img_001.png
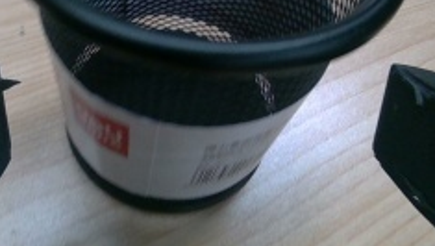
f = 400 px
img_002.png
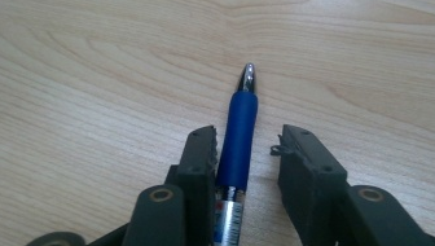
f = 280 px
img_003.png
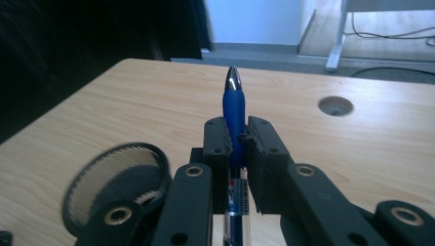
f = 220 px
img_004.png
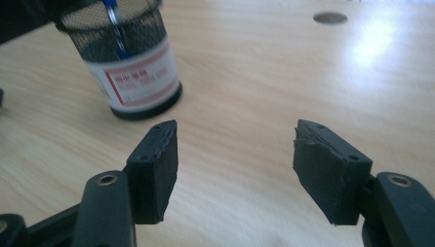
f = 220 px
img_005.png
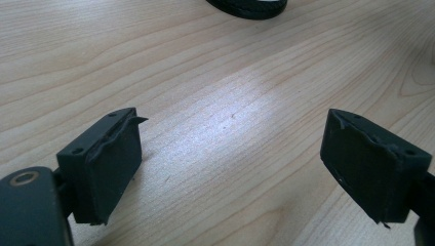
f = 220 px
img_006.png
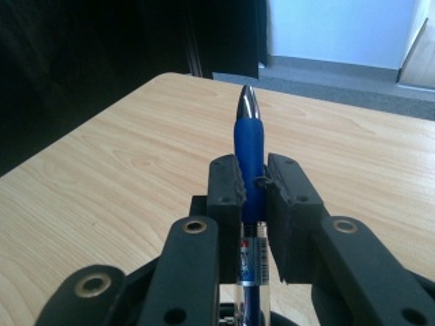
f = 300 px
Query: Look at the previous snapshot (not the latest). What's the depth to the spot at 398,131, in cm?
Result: The camera is 15.4 centimeters from the spot at 398,131.
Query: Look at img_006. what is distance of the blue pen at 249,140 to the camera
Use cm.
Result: Looks like 9.8 centimeters.
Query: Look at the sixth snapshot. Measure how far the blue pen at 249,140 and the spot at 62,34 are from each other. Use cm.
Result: 115.8 centimeters
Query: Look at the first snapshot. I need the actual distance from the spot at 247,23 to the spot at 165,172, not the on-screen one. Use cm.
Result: Approximately 7.5 centimeters.
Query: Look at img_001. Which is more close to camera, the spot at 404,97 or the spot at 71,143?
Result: It looks like the spot at 404,97 is nearer.
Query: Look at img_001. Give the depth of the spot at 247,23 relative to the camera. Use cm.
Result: The camera is 16.1 centimeters from the spot at 247,23.
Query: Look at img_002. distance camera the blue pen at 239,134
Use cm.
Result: Somewhere near 10.8 centimeters.
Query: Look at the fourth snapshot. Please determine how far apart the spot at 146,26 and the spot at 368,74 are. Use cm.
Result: It's about 23.2 centimeters.
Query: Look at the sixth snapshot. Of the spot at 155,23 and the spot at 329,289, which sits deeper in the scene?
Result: The spot at 155,23 sits farther back.
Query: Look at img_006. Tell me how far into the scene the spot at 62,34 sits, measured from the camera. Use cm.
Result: Around 102.3 centimeters.
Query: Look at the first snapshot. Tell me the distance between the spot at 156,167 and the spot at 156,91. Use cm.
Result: approx 3.6 centimeters
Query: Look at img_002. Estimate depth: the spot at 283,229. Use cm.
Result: Estimated at 10.3 centimeters.
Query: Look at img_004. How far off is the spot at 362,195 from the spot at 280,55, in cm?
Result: It's about 25.2 centimeters.
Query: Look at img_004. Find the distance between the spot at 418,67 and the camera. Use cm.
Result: It's roughly 24.0 centimeters from the lens.
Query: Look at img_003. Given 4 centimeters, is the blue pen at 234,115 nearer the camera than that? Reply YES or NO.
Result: NO
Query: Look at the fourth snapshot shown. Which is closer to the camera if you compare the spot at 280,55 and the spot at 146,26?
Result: The spot at 146,26 is nearer.
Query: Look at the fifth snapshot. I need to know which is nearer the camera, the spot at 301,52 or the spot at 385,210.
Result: Closer: the spot at 385,210
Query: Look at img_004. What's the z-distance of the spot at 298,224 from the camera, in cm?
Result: About 14.5 centimeters from the camera.
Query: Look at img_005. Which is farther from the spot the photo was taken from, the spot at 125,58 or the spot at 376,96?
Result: I think the spot at 376,96.
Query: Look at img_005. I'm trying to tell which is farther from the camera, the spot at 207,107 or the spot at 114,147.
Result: The spot at 207,107.
